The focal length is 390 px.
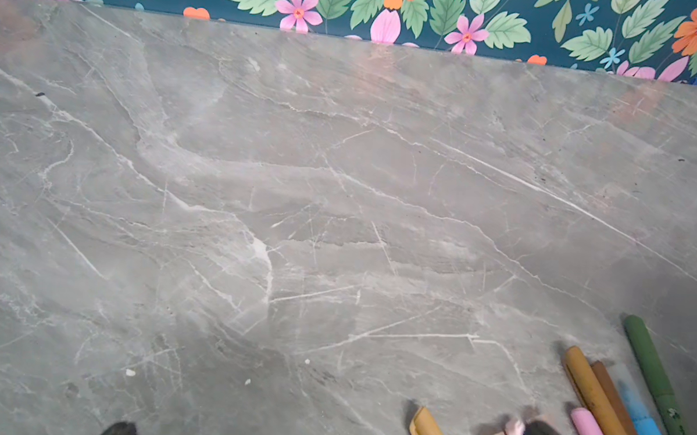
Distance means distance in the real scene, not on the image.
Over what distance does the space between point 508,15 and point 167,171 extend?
1.669 feet

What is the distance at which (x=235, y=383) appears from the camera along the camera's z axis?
23.9 cm

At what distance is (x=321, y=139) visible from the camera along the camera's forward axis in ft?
1.281

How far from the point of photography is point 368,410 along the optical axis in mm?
248

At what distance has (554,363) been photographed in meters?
0.298

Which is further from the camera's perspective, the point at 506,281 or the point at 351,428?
the point at 506,281

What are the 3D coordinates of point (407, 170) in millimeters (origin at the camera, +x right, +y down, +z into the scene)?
(56, -43, 390)

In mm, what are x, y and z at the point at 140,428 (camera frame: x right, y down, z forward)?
(-118, 112, 213)

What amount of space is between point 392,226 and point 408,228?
0.016m

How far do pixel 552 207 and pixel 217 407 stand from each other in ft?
1.160

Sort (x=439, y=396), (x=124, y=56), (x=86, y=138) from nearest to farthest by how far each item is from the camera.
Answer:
(x=439, y=396), (x=86, y=138), (x=124, y=56)

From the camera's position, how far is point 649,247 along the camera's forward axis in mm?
399

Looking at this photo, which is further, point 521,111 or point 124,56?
point 521,111

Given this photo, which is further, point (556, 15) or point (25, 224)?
point (556, 15)

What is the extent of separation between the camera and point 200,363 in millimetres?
241

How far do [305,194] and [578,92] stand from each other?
1.479ft

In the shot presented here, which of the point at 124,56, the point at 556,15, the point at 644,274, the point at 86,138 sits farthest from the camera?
the point at 556,15

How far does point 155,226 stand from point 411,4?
0.437m

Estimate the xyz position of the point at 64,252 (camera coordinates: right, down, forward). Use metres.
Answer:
(-0.199, 0.023, 0.263)

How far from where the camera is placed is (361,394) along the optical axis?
0.829 feet

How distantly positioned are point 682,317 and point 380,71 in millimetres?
382

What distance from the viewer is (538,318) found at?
0.318 metres

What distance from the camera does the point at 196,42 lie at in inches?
17.35
